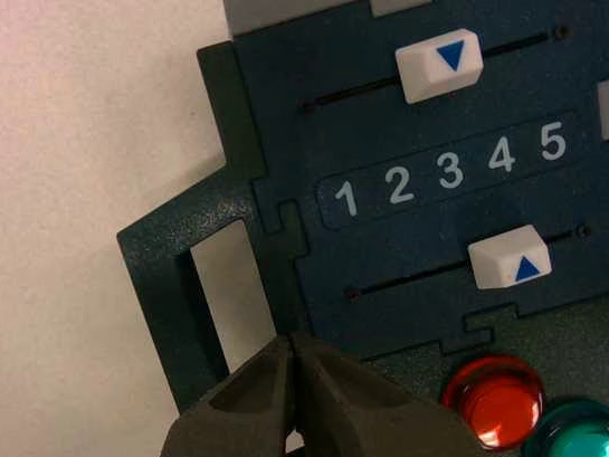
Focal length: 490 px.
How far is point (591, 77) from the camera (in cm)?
13.1
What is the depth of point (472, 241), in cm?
14.2
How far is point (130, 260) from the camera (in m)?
0.14
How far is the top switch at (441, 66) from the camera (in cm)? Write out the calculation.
True size ≈ 1.4 cm
Edges: (432, 38), (449, 92)
Size in pixels = √((449 - 432)² + (92 - 38)²) = 57 px
Depth = focal length · true size / size in pixels = 490 · 1.4 / 57 = 12.0 cm
